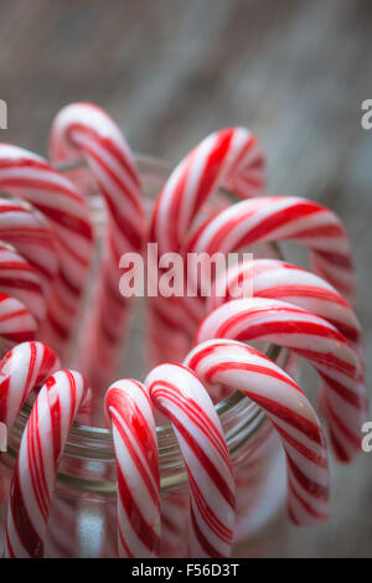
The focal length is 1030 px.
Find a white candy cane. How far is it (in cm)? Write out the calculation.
Position in the image: (120, 230)
Endpoints: (96, 106), (110, 378)
Apparent span = √((110 − 96)² + (378 − 106)²) = 272 px
Physical span ≈ 7.5 cm
Distance from the camera = focal length × physical span ÷ apparent span = 1030 × 7.5 ÷ 272 = 28.4 cm
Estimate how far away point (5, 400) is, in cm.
23.0
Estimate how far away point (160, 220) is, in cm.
27.0
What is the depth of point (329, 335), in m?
0.24
